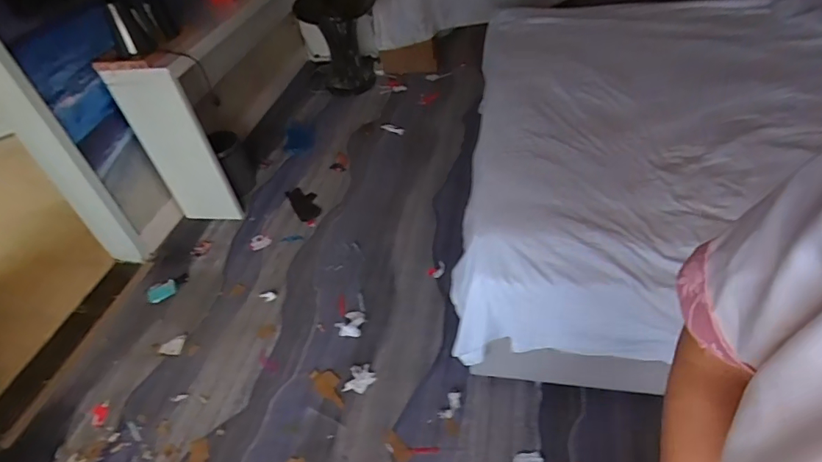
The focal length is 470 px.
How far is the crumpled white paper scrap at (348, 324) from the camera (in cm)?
161.9
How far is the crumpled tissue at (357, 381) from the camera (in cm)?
147.4
